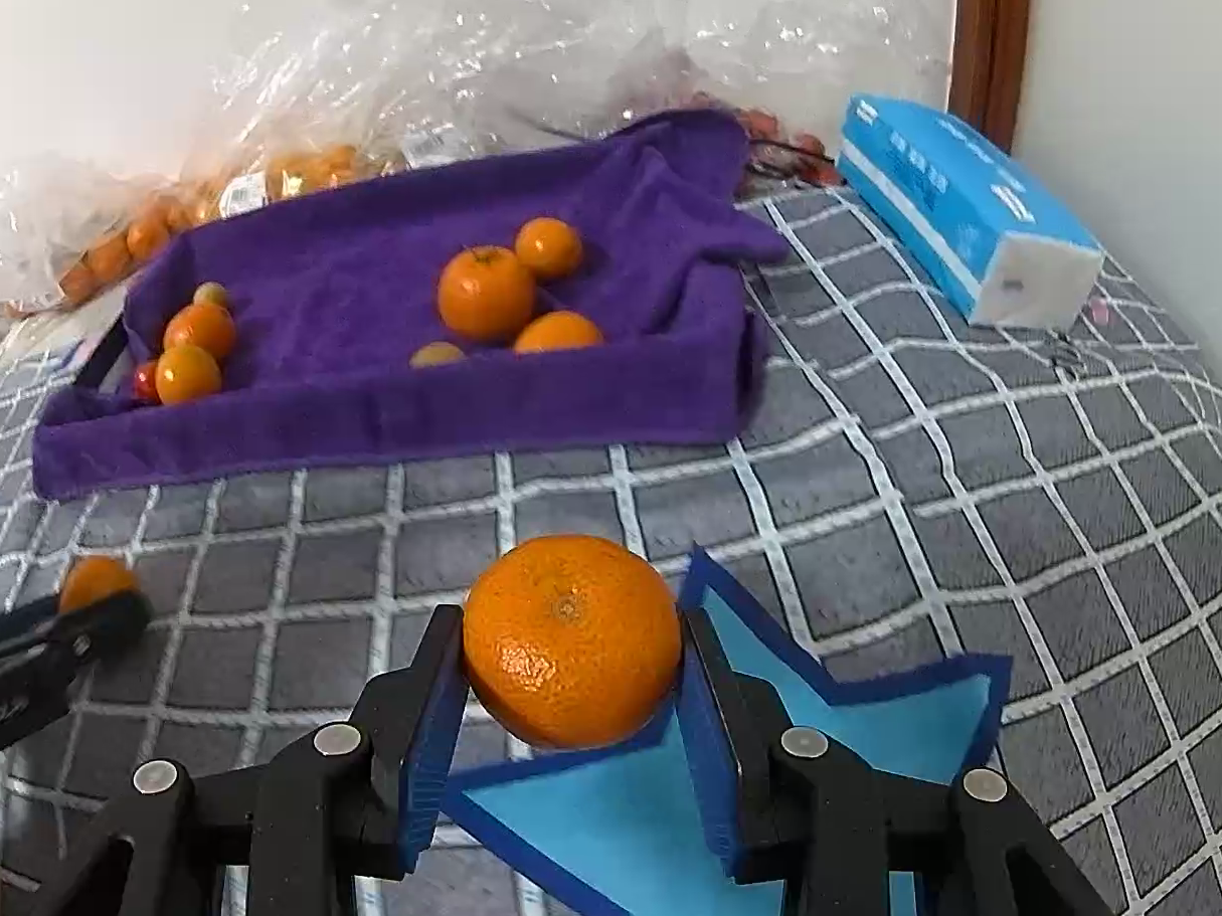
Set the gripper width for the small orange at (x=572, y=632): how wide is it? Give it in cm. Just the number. 3.8
